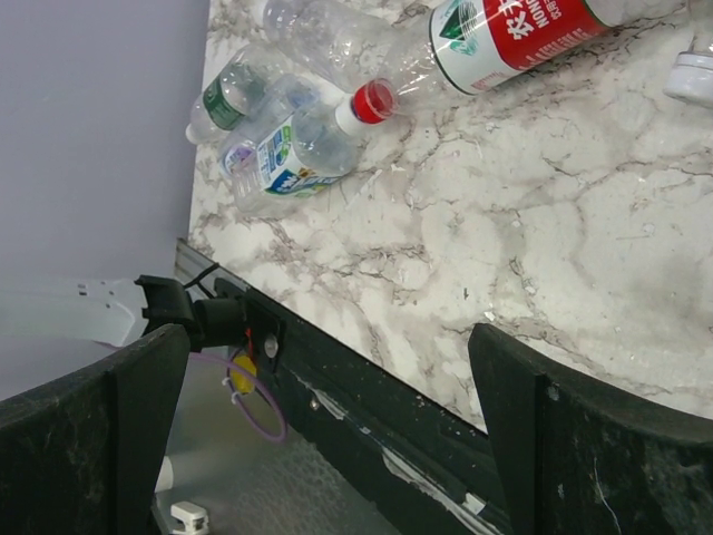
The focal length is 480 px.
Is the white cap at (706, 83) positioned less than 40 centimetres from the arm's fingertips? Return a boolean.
true
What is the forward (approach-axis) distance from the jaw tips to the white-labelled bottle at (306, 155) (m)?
The white-labelled bottle at (306, 155) is 0.273 metres ahead.
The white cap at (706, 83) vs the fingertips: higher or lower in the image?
The white cap at (706, 83) is higher in the image.
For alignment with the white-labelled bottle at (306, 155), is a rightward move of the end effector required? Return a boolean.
false
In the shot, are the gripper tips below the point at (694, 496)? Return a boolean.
False.
